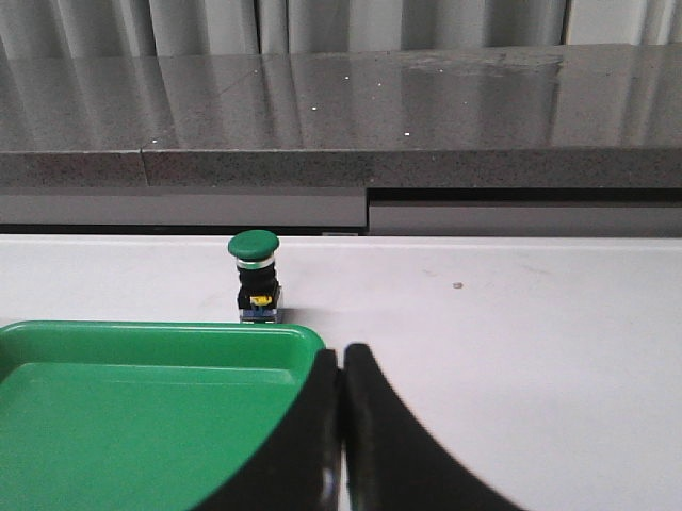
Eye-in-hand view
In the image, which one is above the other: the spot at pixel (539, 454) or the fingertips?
In the image, the fingertips are above the spot at pixel (539, 454).
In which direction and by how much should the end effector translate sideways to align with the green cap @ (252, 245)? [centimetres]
For the green cap @ (252, 245): 6.9 centimetres to the left.
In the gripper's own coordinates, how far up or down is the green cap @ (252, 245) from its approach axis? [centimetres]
For the arm to point straight at the green cap @ (252, 245), its up/down shift in the gripper frame is 6.7 centimetres down.
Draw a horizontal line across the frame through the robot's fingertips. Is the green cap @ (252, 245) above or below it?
The green cap @ (252, 245) appears above the robot's fingertips in the frame.
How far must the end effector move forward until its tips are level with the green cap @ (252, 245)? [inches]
Estimated 10.4 inches.
